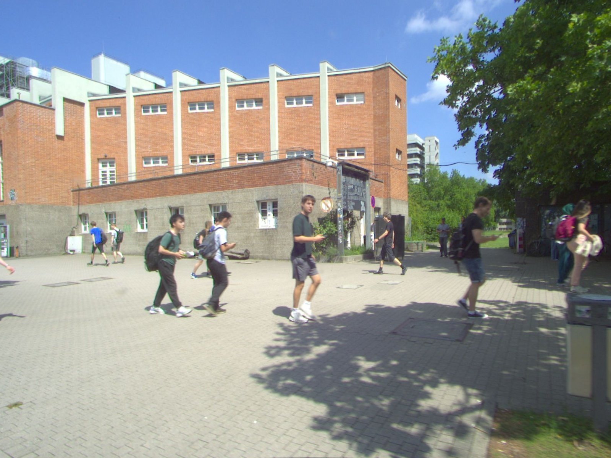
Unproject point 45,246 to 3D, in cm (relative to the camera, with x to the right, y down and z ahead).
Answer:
(-1614, 105, 2350)

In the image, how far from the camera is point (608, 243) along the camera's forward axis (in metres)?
14.6

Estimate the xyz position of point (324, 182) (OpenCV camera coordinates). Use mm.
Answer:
(889, -2004, 16922)

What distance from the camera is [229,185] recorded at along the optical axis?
57.7 ft

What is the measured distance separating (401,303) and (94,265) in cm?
1366

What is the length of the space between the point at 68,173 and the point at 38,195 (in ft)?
7.66

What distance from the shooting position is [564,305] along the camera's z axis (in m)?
6.11

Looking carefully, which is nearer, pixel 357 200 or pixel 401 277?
pixel 401 277

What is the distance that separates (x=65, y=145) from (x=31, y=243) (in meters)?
6.37

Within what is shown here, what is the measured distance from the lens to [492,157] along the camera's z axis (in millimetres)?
25216

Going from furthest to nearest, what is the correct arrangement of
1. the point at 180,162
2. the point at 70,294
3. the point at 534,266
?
the point at 180,162 → the point at 534,266 → the point at 70,294

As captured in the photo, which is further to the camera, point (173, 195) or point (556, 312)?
point (173, 195)

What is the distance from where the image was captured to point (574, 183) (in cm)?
1359

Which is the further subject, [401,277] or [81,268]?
[81,268]

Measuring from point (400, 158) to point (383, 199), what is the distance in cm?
375

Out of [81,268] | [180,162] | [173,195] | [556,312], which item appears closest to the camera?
[556,312]

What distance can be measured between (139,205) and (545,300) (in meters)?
20.1

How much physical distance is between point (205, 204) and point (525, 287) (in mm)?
14446

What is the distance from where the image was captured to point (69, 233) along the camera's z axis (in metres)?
24.7

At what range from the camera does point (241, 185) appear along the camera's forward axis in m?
17.2

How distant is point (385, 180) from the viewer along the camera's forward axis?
914 inches

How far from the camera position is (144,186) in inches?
824

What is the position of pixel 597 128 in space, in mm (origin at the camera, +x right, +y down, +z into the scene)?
(5849, -1928, 7489)
